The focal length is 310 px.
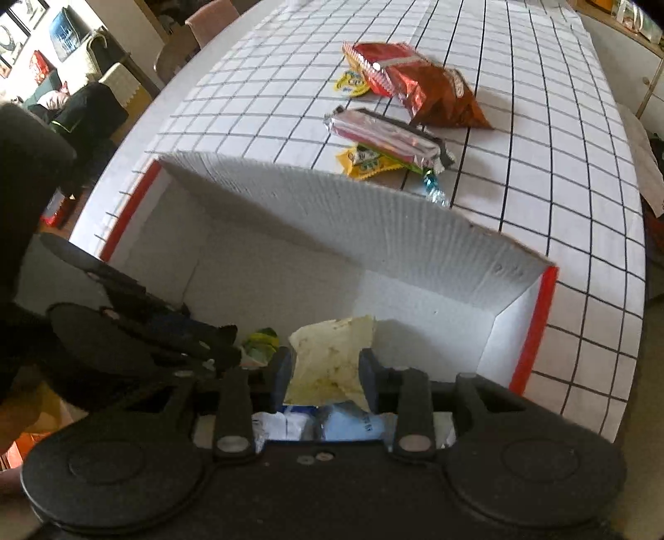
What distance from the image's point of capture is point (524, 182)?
0.239 metres

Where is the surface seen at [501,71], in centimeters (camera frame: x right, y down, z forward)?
(23.3, -28.2, 29.0)

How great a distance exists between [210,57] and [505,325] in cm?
67.4

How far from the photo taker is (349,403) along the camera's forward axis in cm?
19.1

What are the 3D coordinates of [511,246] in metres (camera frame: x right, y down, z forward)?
(0.085, -0.017, 0.123)

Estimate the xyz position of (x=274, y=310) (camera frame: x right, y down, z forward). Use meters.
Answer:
(-0.044, 0.023, 0.257)

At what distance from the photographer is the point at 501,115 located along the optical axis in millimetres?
268

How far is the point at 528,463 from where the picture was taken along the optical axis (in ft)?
0.143

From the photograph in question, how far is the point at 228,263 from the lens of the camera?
0.284 meters

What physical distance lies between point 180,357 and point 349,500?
4.15 inches

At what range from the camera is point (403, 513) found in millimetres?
39

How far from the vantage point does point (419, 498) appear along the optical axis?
4.2 centimetres

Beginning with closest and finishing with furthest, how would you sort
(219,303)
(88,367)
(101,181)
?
(88,367)
(219,303)
(101,181)

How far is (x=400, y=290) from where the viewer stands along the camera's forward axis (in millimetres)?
236

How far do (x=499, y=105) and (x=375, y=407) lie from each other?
1.166 ft

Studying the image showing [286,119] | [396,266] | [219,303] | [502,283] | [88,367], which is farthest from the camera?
[286,119]

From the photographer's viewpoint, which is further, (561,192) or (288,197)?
(561,192)

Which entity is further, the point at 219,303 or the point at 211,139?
the point at 211,139

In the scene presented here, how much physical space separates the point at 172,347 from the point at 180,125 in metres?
0.422

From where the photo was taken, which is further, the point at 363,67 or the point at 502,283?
the point at 363,67

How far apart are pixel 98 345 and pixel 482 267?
7.32 inches

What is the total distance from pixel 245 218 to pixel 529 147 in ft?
0.970

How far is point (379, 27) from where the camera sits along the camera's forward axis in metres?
0.377
